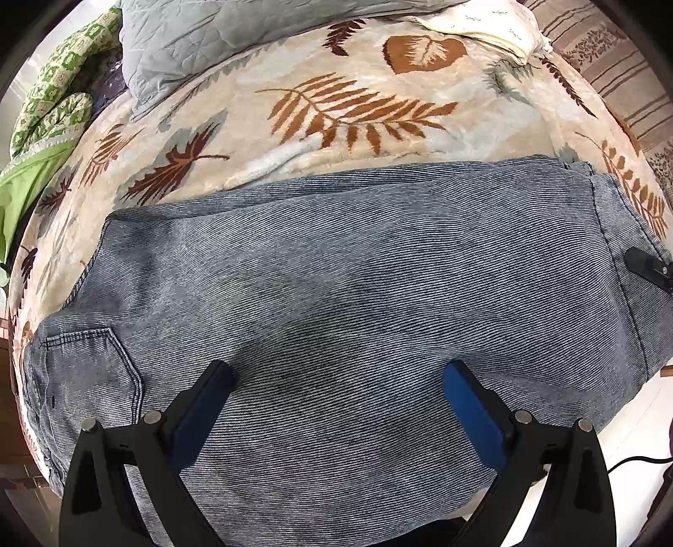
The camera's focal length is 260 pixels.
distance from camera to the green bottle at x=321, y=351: No green bottle in this image.
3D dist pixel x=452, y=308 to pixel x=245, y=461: 120 millimeters.
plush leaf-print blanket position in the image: x=379, y=76
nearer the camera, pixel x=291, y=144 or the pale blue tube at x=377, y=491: Can't see any pale blue tube.
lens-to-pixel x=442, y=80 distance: 180 millimeters.
